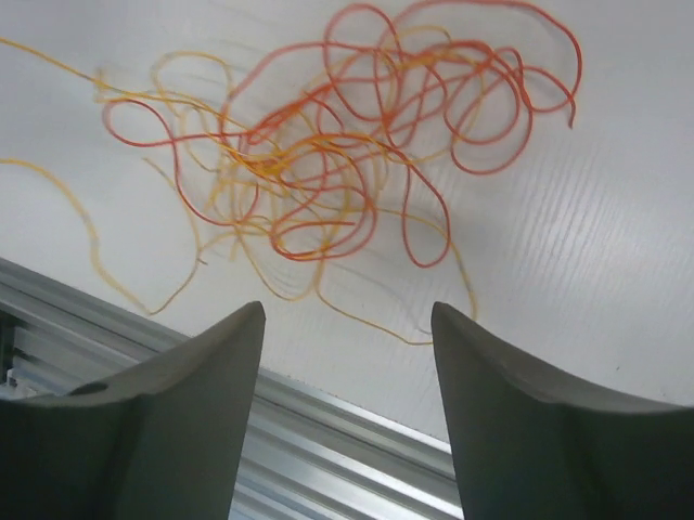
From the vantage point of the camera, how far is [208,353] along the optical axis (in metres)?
0.095

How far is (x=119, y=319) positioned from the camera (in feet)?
1.128

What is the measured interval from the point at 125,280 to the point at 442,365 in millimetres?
289

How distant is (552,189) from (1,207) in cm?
43.0

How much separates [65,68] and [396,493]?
397 mm

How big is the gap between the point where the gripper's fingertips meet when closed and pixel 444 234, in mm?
129

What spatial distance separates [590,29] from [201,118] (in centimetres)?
24.1

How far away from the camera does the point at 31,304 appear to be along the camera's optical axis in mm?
371

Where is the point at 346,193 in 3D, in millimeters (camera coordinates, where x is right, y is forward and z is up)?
(-1, 271, 46)

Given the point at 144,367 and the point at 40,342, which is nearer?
the point at 144,367

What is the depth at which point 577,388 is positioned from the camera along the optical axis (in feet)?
0.249

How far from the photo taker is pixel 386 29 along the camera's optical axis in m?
0.248

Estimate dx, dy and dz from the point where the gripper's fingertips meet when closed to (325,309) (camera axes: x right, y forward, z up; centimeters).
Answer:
(-1.4, 13.9, -1.2)

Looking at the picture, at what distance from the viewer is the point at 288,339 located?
301 mm

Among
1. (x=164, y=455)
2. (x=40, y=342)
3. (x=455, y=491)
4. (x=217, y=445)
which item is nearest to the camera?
(x=164, y=455)

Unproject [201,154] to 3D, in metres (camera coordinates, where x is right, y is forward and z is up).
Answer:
(-0.103, 0.296, 0.078)

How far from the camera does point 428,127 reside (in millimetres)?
250

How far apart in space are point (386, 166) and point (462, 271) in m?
0.080

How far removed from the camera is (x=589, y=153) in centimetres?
22.9

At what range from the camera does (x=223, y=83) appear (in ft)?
0.927

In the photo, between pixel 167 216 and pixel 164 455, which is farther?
pixel 167 216

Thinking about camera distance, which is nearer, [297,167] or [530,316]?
[530,316]

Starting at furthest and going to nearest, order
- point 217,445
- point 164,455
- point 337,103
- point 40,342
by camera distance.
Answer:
point 40,342 > point 337,103 > point 217,445 > point 164,455

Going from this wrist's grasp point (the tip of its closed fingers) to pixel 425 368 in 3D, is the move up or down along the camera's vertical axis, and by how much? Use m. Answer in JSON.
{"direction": "down", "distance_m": 0.050}

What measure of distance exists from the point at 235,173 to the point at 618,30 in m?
0.237

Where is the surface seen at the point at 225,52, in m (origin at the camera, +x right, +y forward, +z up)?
(-0.082, 0.279, 0.142)

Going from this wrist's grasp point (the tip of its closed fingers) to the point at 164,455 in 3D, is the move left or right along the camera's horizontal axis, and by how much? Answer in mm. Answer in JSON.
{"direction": "left", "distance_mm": 30}
